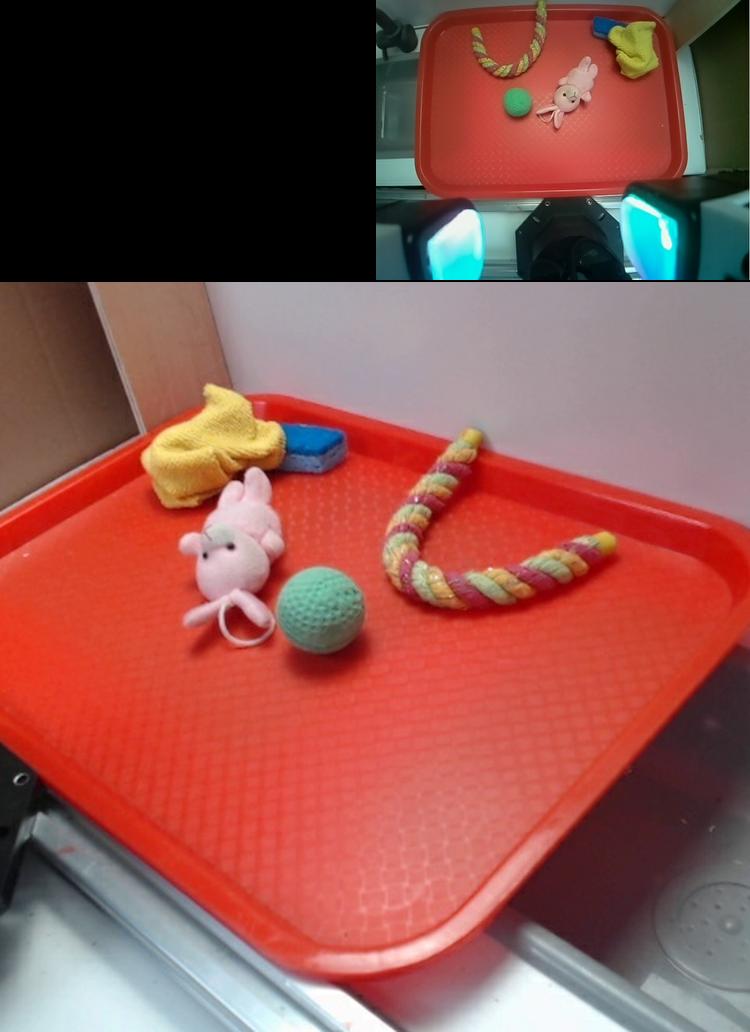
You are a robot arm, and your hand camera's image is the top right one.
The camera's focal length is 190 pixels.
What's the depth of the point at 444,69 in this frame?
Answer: The camera's distance to the point at 444,69 comes out to 297 mm.
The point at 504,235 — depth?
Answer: The point at 504,235 lies at roughly 281 mm from the camera.
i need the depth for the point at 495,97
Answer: From the viewpoint of this photo, the point at 495,97 is 293 mm away.
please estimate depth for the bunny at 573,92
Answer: The distance between the lens and the bunny at 573,92 is 263 mm.
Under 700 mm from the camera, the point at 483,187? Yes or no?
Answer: Yes.
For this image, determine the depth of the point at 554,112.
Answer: From the viewpoint of this photo, the point at 554,112 is 276 mm away.
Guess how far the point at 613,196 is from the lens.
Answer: Measured from the camera, the point at 613,196 is 280 mm away.
